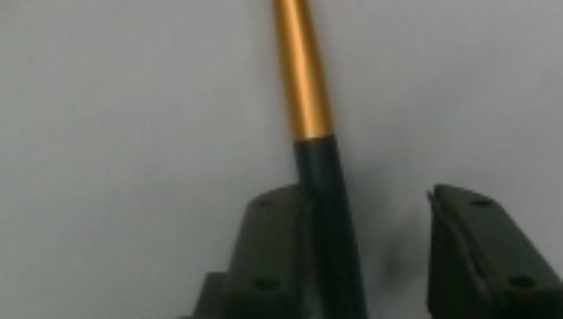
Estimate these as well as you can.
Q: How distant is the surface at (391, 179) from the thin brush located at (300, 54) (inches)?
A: 1.1 in.
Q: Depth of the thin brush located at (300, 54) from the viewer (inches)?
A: 4.3 in.
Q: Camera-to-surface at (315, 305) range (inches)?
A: 4.0 in.
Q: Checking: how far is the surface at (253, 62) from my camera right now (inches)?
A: 4.4 in.
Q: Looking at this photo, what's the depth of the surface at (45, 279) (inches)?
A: 4.3 in.
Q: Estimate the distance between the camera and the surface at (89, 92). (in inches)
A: 4.3 in.
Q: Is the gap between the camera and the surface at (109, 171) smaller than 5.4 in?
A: Yep.
